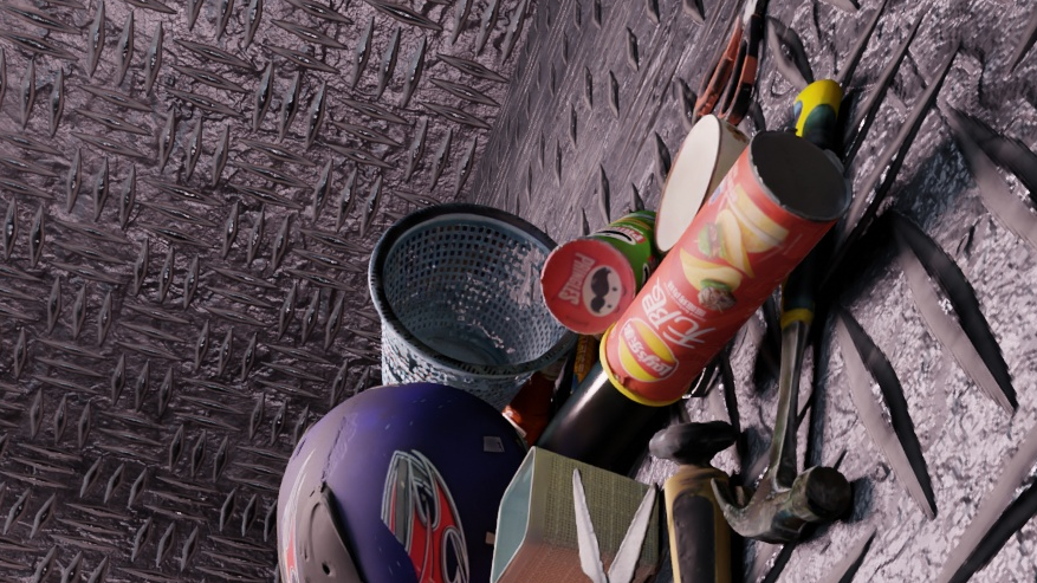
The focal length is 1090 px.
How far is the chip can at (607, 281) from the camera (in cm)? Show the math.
Opposite edges: (546, 304), (659, 252)
Real span across the line of sight ≈ 10.3 cm
Span in the image = sqrt((659 - 546)^2 + (304 - 252)^2) = 124 px
Distance = focal length * real span / span in the image = 1090 * 10.3 / 124 = 90.5 cm
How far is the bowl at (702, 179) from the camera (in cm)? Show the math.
Opposite edges: (738, 129), (656, 245)
Real span across the line of sight ≈ 11.1 cm
Span in the image = sqrt((738 - 656)^2 + (245 - 129)^2) = 142 px
Distance = focal length * real span / span in the image = 1090 * 11.1 / 142 = 85.2 cm
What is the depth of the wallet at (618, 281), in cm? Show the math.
Opposite edges: (651, 212), (578, 333)
Real span across the line of sight ≈ 14.9 cm
Span in the image = sqrt((651 - 578)^2 + (333 - 212)^2) = 141 px
Distance = focal length * real span / span in the image = 1090 * 14.9 / 141 = 115.2 cm
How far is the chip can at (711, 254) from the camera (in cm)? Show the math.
Opposite edges: (823, 149), (616, 384)
Real span across the line of sight ≈ 20.0 cm
Span in the image = sqrt((823 - 616)^2 + (384 - 149)^2) = 313 px
Distance = focal length * real span / span in the image = 1090 * 20.0 / 313 = 69.6 cm
